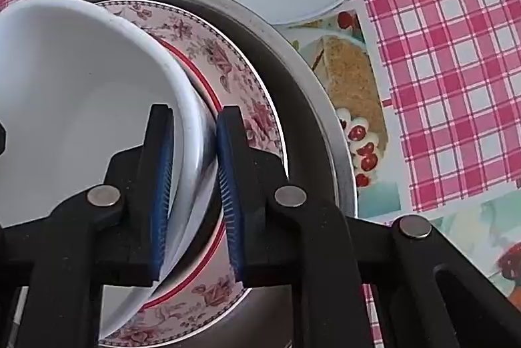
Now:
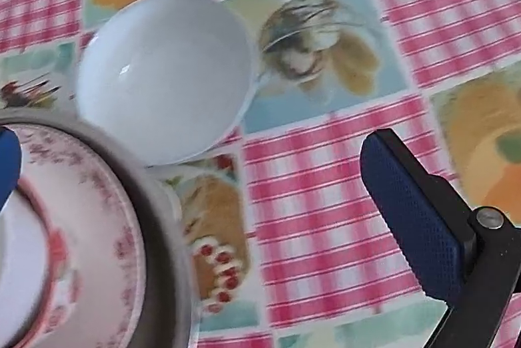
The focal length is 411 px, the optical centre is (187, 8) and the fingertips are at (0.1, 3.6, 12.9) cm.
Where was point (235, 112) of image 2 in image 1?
out of view
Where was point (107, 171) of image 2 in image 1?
[223, 41]
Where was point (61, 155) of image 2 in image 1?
[160, 29]
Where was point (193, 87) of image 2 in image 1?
out of view
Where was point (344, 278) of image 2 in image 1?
[484, 148]
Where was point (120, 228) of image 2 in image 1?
[248, 107]
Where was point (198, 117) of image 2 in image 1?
out of view
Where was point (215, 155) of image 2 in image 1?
[335, 13]
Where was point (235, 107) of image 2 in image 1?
out of view
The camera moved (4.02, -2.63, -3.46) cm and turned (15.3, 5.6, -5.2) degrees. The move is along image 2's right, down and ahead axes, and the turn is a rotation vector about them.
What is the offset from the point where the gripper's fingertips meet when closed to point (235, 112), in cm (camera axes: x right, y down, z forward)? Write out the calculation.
Match in image 1: out of view, so can't triangulate
Depth ≈ 21.8 cm
Right of the camera = (x − centre x) × depth ÷ focal length = (235 − 187) × 21.8 ÷ 411 = 2.5 cm
Down from the camera = (y − centre y) × depth ÷ focal length = (112 − 8) × 21.8 ÷ 411 = 5.5 cm
From the fingertips = (right, down, depth) − fingertips = (2.5, 5.5, 21.8) − (0.1, 3.6, 12.9) = (2.4, 1.9, 8.9) cm
Would closing now pinch that exact spot? no
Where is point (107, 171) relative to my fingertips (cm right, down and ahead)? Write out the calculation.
Match in image 1: (223, 41)
Lens distortion: too large to triangulate
Depth ≈ 21.2 cm
Right of the camera ≈ -4.4 cm
Down from the camera ≈ 9.0 cm
From the fingertips = (right, down, depth) − fingertips = (-4.4, 9.0, 21.2) − (0.1, 3.6, 12.9) = (-4.5, 5.4, 8.3) cm
Would closing now pinch that exact spot? no
